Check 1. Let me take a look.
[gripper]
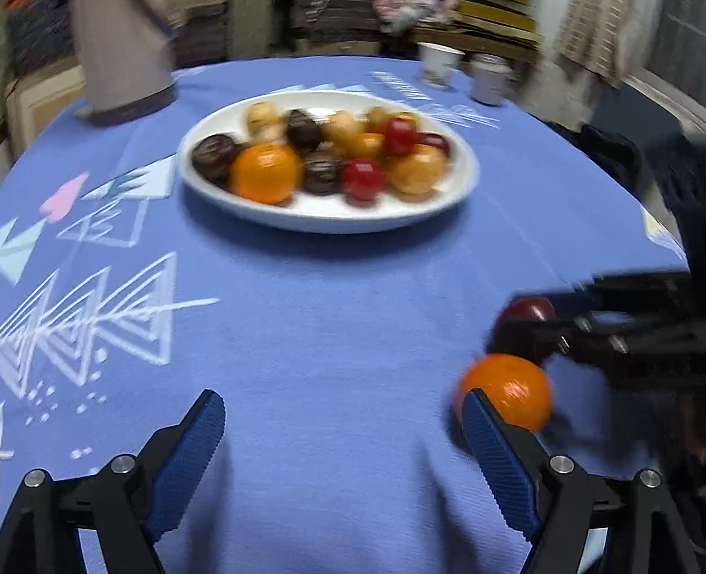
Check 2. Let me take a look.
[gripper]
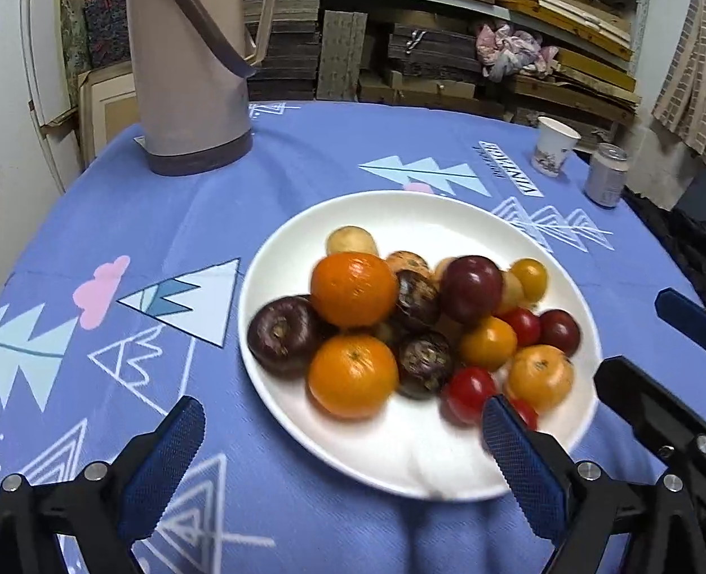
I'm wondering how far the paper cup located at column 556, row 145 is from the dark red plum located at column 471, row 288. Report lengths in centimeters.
42.3
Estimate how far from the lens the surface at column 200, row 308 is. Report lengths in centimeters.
24.5
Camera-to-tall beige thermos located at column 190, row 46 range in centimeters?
28.3
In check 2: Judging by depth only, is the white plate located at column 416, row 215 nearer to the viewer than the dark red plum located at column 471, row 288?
no
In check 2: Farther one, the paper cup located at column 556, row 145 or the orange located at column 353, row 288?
paper cup
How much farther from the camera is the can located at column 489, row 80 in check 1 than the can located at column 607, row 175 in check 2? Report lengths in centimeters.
10.1
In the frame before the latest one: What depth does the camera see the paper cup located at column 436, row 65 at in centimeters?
53.0
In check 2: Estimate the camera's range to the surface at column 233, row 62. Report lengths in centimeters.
31.5
